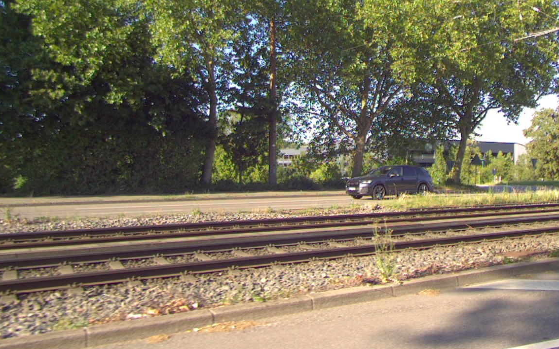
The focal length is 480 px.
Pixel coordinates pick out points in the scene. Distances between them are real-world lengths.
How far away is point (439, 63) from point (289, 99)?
35.5 feet

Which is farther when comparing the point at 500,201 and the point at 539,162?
the point at 539,162

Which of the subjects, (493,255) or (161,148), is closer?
(493,255)

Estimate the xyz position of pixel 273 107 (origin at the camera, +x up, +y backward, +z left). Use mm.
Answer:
(4410, -32908, 321)

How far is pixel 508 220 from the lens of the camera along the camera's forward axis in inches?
478

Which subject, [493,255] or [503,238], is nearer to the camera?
[493,255]

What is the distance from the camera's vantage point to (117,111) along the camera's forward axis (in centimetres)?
2565

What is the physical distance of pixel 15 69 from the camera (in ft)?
77.7

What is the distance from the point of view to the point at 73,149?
25.2 meters

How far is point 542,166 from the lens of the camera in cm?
7011

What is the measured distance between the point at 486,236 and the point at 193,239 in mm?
5763

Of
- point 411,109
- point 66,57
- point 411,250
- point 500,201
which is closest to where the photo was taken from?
point 411,250

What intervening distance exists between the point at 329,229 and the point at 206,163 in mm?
19921

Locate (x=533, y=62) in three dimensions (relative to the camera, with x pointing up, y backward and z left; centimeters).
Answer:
(835, -3574, -1974)

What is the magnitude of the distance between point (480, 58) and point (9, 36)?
27526 millimetres

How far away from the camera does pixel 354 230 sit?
32.3 ft

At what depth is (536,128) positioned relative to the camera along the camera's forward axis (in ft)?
231

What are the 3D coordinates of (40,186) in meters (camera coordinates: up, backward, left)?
(-0.56, -24.44, 11.67)

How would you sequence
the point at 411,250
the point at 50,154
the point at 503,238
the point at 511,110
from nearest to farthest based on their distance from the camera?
the point at 411,250 < the point at 503,238 < the point at 50,154 < the point at 511,110

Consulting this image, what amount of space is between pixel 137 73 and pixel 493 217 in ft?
72.9

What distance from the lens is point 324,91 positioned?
38.0 m

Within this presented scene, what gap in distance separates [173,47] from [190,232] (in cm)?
1355

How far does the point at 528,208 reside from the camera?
1504 centimetres
